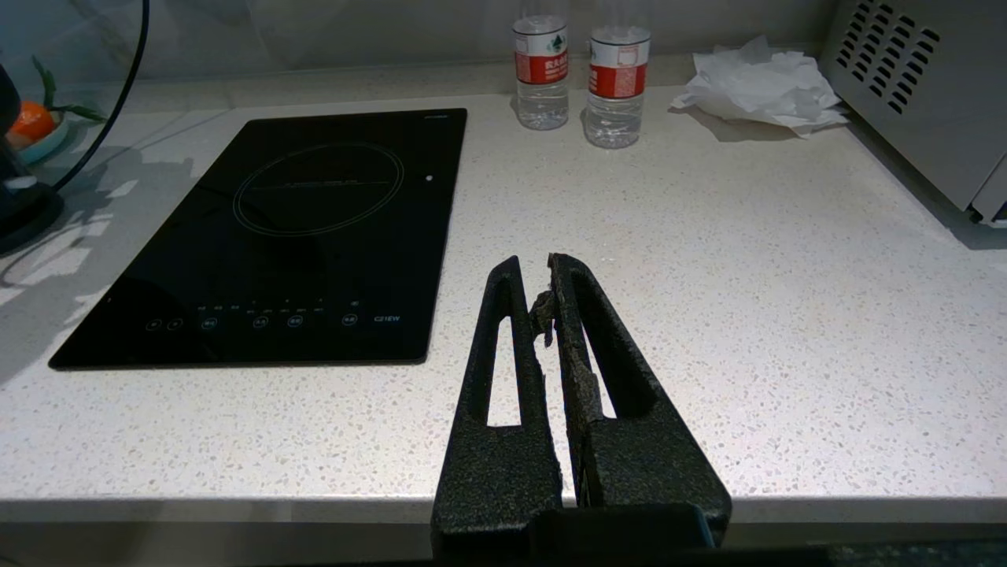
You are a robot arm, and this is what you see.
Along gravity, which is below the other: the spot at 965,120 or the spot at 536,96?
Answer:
spot at 536,96
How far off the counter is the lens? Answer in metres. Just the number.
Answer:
0.313
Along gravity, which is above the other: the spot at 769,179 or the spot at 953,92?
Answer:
spot at 953,92
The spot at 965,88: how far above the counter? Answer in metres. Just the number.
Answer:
0.101
